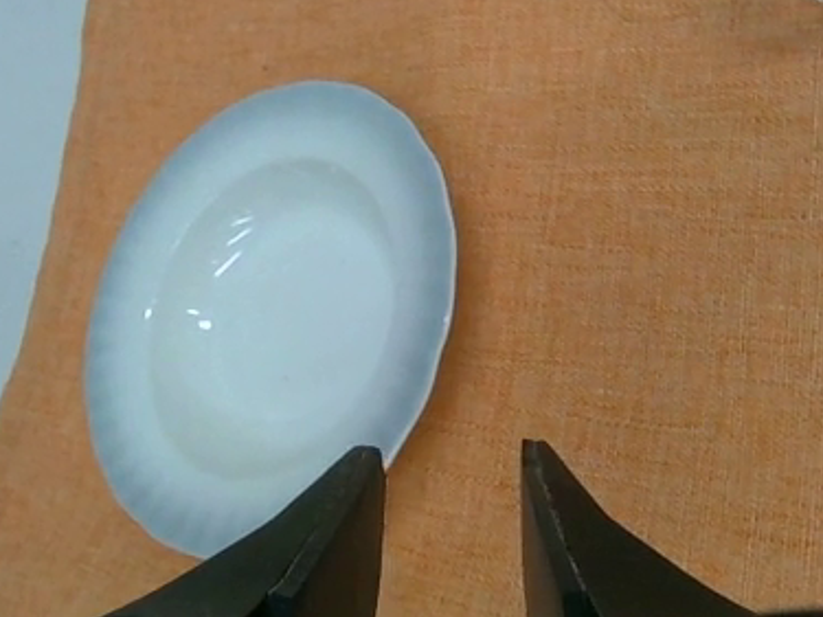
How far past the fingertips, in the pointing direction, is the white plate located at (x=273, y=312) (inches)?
6.1 inches

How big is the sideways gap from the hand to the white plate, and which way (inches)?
3.0 inches to the left

